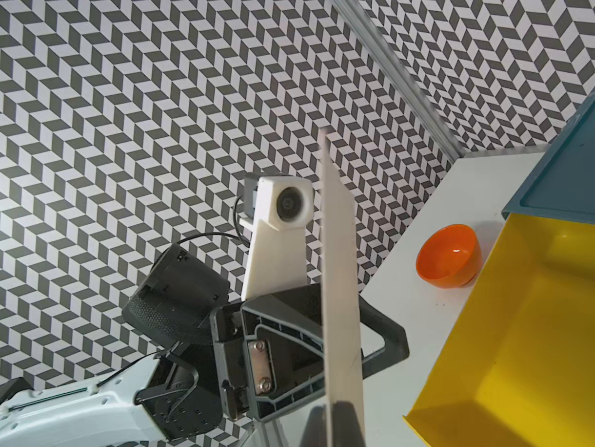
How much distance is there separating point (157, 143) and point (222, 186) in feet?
0.46

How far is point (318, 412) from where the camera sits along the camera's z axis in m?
0.09

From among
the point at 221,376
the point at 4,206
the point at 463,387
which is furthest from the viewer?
the point at 4,206

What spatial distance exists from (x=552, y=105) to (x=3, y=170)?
903mm

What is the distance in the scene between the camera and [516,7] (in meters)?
0.46

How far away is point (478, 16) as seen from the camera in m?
0.51

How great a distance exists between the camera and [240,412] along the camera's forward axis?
0.667 feet

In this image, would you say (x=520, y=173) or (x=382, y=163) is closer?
(x=520, y=173)

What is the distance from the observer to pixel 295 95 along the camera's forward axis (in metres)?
0.69

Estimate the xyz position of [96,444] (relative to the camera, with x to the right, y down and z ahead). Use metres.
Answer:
(-0.195, 0.200, 0.319)

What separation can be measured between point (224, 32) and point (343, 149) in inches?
12.87

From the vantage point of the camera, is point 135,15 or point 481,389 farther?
point 135,15

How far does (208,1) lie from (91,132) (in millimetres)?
306

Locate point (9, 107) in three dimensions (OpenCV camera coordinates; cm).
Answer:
(-46.4, -17.4, 53.5)

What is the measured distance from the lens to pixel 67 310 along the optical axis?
0.61 meters

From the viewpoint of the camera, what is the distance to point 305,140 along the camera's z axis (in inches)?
28.04

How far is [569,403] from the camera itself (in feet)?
0.80

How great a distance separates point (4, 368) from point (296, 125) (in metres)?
0.69

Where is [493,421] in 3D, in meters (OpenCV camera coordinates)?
(0.166, 0.156, 0.273)

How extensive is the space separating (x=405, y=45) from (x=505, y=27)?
8.25 inches

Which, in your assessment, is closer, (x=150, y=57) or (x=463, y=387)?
(x=463, y=387)

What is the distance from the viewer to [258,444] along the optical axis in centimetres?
67.0

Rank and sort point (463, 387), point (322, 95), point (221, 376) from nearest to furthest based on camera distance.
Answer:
point (221, 376) → point (463, 387) → point (322, 95)
